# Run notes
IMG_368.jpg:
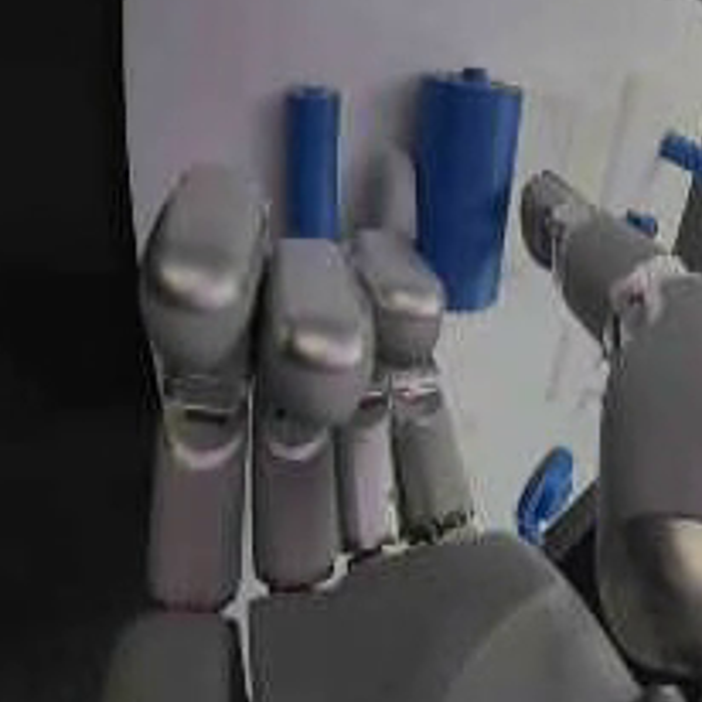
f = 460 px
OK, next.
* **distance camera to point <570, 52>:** 0.157 m.
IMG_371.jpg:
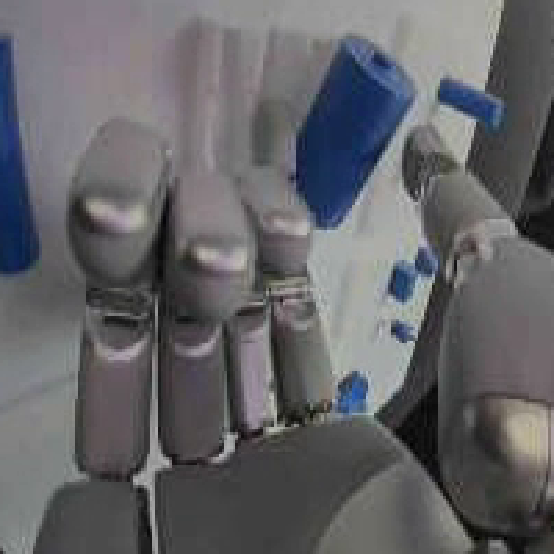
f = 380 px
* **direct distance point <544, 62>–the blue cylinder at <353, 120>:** 0.464 m.
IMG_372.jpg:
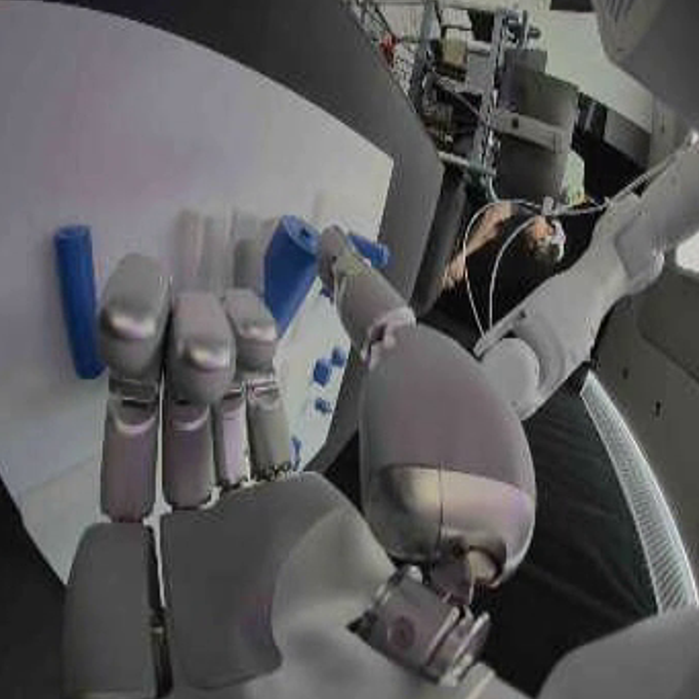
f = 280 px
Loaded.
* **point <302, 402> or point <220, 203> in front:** Point <220, 203>.
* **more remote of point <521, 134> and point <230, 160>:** Point <521, 134>.
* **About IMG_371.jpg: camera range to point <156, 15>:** 0.099 m.
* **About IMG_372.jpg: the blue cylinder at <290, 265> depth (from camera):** 0.144 m.
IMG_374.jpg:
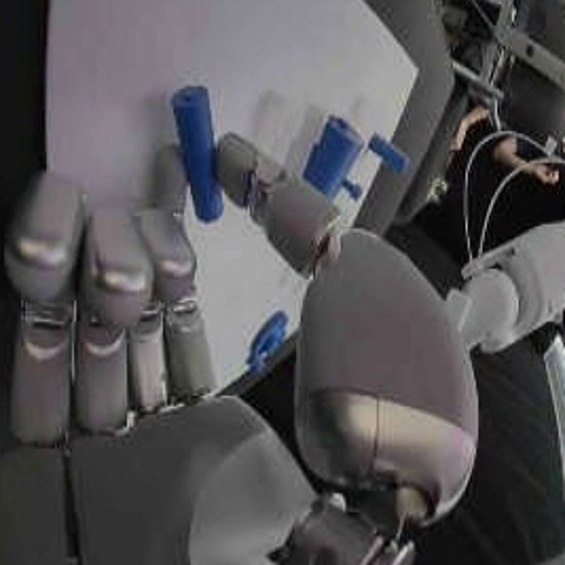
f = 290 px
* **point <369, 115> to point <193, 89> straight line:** 0.203 m.
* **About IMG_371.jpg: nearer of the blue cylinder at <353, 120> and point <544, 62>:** The blue cylinder at <353, 120>.
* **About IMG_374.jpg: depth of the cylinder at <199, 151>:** 0.104 m.
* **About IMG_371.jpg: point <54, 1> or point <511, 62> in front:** Point <54, 1>.
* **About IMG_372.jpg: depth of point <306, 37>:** 0.127 m.
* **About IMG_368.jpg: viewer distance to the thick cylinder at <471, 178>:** 0.129 m.
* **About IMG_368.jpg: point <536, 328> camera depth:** 0.231 m.
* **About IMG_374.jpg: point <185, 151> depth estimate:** 0.103 m.
